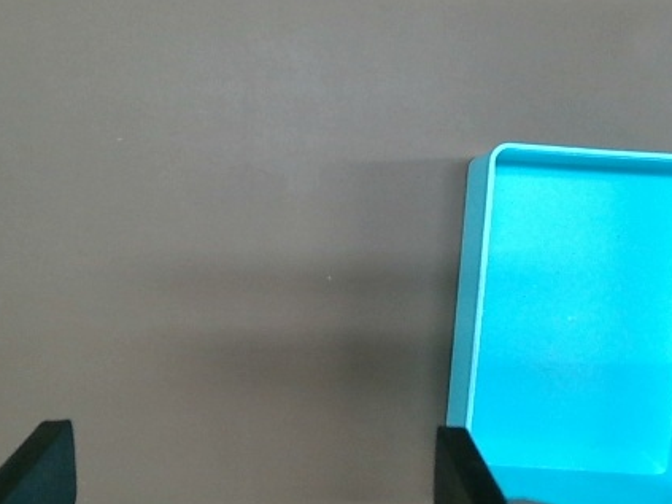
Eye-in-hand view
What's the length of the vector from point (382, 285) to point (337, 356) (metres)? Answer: About 0.082 metres apart.
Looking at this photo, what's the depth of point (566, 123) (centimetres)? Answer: It's roughly 57.7 centimetres from the lens.
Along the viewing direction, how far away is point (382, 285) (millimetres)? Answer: Roughly 592 millimetres from the viewpoint.
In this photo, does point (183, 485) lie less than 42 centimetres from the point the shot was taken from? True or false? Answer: False.
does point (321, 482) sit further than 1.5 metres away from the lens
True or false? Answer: False.
